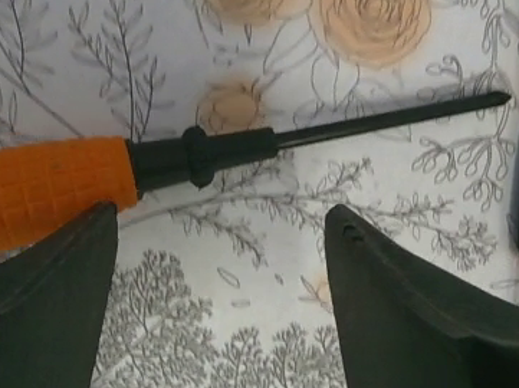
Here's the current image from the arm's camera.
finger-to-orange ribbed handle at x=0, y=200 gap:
5.6 cm
